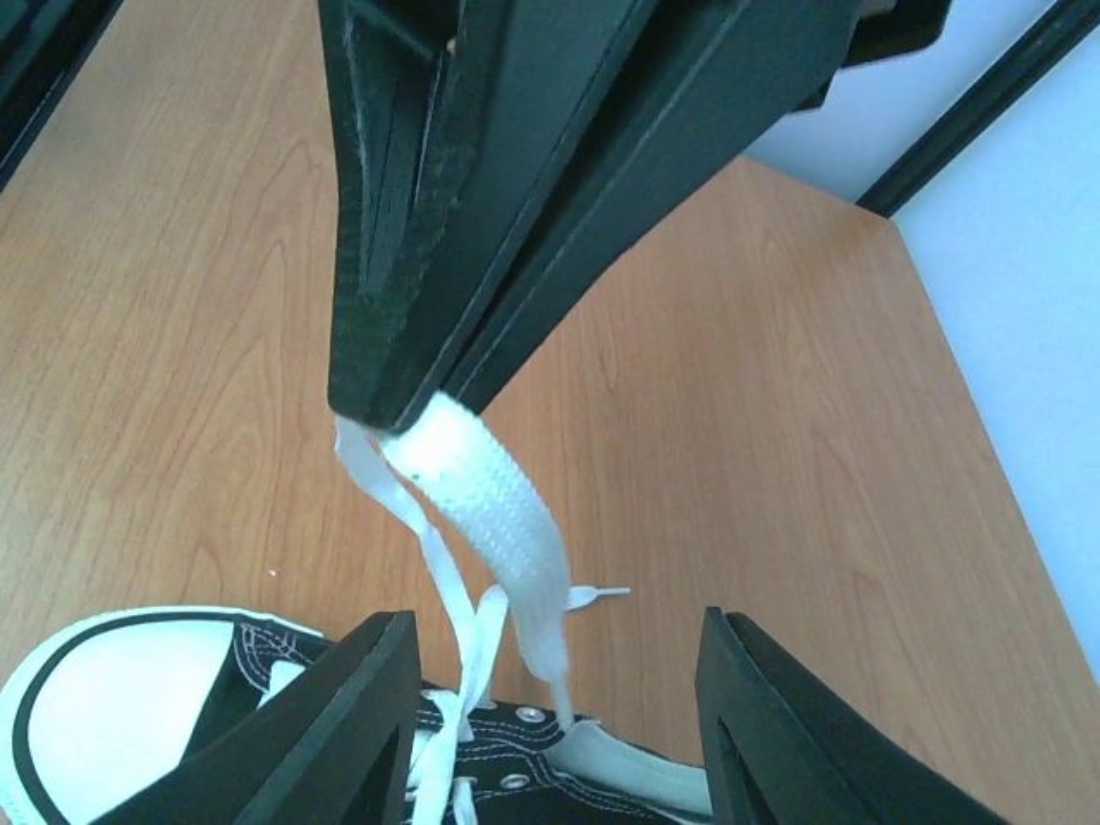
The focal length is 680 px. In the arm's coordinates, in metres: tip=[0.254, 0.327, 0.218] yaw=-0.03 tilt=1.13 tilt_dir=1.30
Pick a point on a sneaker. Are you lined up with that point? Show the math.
Sneaker: pixel (128, 691)
Where the gripper would land if lowered straight down: (558, 649)
Error right in the image: about -0.067 m
Error up in the image: about 0.018 m (measured in the arm's xy plane; from this camera angle, the point appears below the landing spot)
Image right, in the arm's axes = (cos(yaw), sin(yaw)) = (cos(-0.03), sin(-0.03)) = (1.000, -0.030)
Image up, in the arm's axes = (-sin(yaw), cos(yaw)) = (0.030, 1.000)
Move = error right * image right + error up * image up = -0.067 * (1.000, -0.030) + 0.018 * (0.030, 1.000) = (-0.066, 0.020) m
Goal = tip + move = (0.254, 0.327) + (-0.066, 0.020) = (0.188, 0.347) m
Length of the move = sqrt((-0.066)^2 + 0.020^2) = 0.069 m
Lined up (within 0.02 m)? 0.069 >= 0.02, so no
